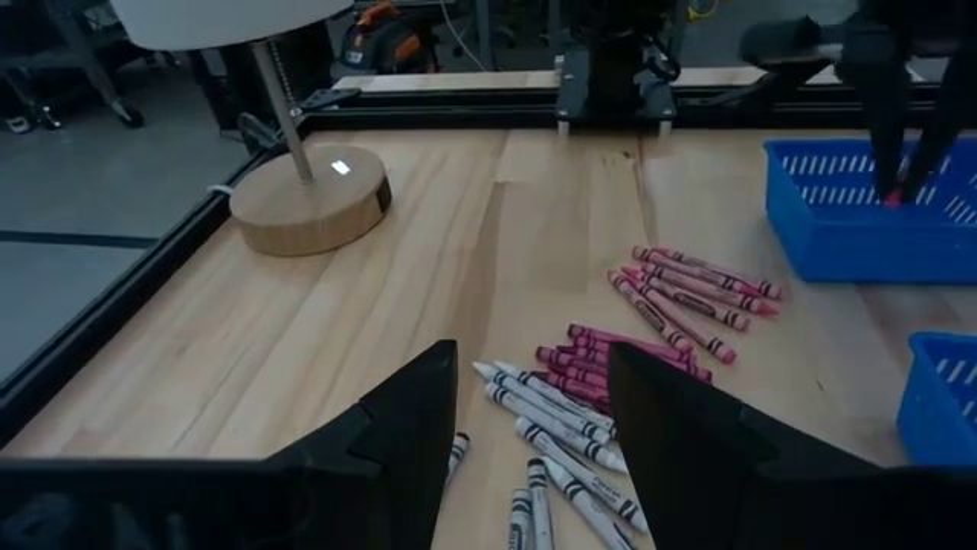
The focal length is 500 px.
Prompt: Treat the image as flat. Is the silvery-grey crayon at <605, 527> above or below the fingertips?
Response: below

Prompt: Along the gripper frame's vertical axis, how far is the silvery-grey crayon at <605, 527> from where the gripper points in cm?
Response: 12.9 down

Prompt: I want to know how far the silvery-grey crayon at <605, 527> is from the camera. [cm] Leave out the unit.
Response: 22.6

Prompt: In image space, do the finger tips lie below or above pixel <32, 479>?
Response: above

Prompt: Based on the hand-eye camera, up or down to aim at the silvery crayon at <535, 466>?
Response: down

